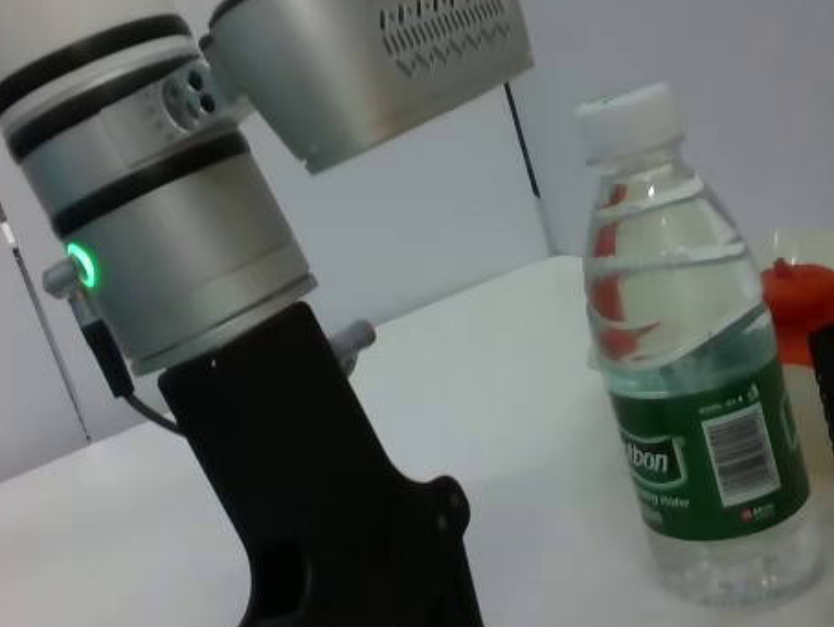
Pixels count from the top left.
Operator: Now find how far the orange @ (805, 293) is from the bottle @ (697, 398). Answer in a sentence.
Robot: From the bottle to the orange it is 14.4 centimetres.
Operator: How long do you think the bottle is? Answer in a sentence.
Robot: A ruler laid along the bottle would read about 17.8 centimetres.
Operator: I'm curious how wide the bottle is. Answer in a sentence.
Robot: The real-world width of the bottle is close to 6.0 centimetres.
